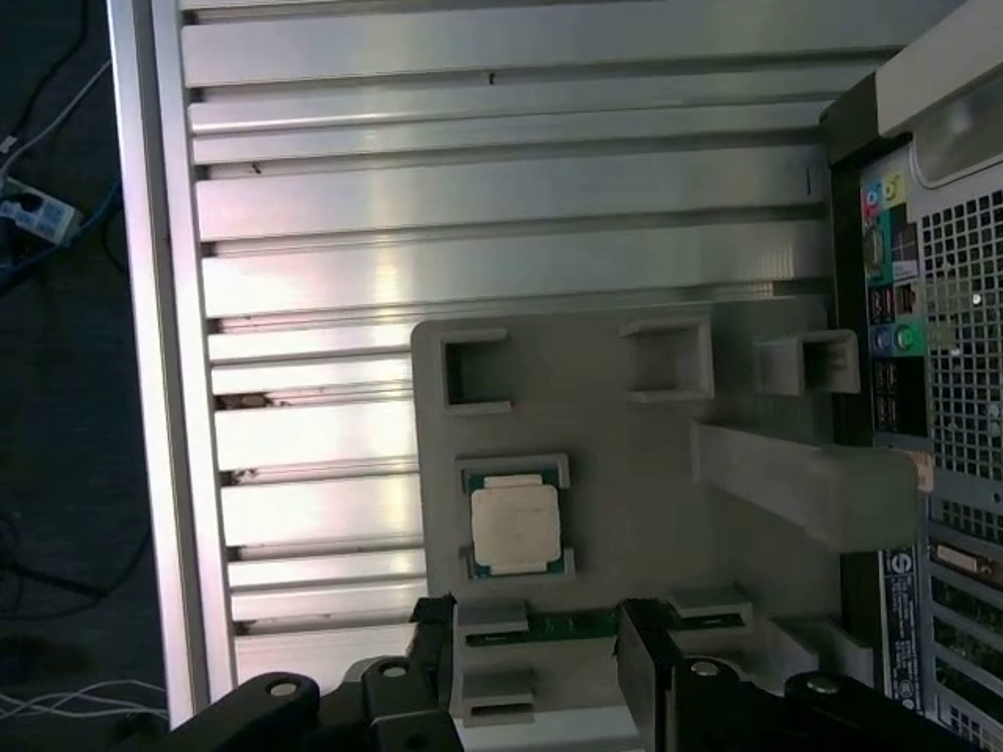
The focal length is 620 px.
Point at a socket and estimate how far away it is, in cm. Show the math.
Pixel: (54, 220)
Edge pixels: (29, 231), (47, 194)
Size in the image = √((47 − 29)² + (231 − 194)²) = 41 px
Actual size ≈ 7.1 cm
Depth = focal length × actual size / size in the image = 620 × 7.1 / 41 = 107.4 cm
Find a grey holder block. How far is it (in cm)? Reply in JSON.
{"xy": [812, 361], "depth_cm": 30.2}
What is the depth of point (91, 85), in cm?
108.7
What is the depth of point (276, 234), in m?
0.318
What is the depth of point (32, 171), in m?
1.087
